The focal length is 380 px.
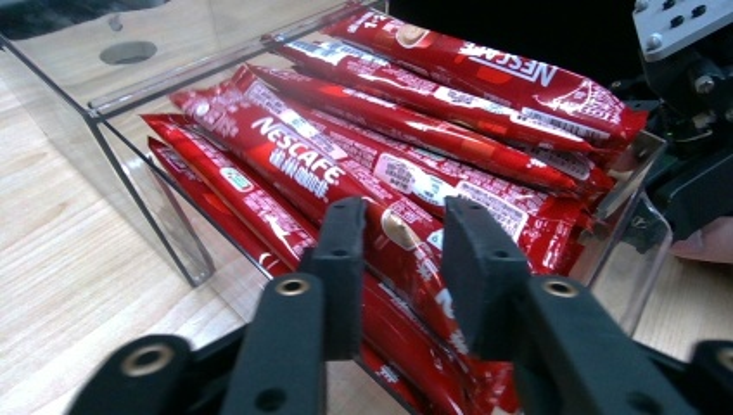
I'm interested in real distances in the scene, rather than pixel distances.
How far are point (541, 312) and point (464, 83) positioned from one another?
119mm

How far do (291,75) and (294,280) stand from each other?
0.392ft

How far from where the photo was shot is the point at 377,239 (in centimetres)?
9.4

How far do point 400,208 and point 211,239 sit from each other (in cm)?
8.9

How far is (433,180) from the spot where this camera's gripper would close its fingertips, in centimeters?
2.6

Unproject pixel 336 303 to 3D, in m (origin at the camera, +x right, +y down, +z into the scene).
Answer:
(-0.006, 0.019, 0.073)

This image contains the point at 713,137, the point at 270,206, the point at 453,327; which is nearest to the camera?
the point at 453,327

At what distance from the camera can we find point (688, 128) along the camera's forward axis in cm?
17.5

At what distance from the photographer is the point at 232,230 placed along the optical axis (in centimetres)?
12.3

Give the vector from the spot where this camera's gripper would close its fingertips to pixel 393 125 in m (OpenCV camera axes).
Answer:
(0.000, -0.038, 0.027)

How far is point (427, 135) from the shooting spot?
134mm

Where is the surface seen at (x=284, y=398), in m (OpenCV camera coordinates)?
(-0.010, 0.023, 0.046)

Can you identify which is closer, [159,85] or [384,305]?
[384,305]

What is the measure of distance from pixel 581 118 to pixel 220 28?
0.973ft

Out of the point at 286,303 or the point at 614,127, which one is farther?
the point at 614,127

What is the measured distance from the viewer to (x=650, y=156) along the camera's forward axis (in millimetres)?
146

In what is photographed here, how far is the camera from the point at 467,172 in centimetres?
13.0

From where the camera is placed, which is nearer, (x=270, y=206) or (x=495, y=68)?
(x=270, y=206)

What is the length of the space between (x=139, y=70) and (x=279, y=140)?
0.243 metres

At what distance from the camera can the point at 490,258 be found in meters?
0.070

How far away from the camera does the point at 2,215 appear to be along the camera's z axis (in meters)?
0.225

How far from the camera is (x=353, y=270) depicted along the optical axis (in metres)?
0.072

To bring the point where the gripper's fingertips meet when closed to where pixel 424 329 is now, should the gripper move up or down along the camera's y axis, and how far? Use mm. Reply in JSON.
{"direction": "down", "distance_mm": 21}

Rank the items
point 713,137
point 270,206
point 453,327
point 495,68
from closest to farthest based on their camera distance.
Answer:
1. point 453,327
2. point 270,206
3. point 495,68
4. point 713,137

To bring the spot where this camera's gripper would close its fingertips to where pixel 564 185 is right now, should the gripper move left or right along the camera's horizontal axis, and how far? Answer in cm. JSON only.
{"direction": "right", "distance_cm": 5.2}

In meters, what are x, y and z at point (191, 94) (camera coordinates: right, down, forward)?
(-0.067, -0.043, 0.142)

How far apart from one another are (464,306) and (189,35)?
334 millimetres
